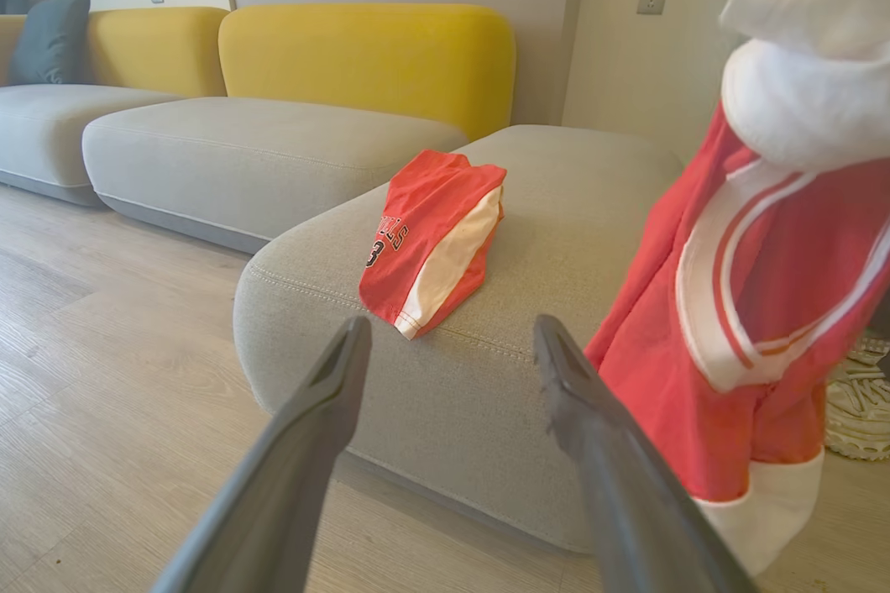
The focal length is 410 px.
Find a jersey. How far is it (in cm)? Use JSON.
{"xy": [433, 241], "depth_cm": 41.7}
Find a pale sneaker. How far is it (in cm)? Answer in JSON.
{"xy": [879, 399], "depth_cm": 67.5}
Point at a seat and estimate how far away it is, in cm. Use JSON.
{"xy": [575, 197], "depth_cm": 63.3}
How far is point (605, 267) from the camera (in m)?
0.467
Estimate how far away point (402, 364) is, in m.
0.431
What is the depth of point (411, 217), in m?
0.433
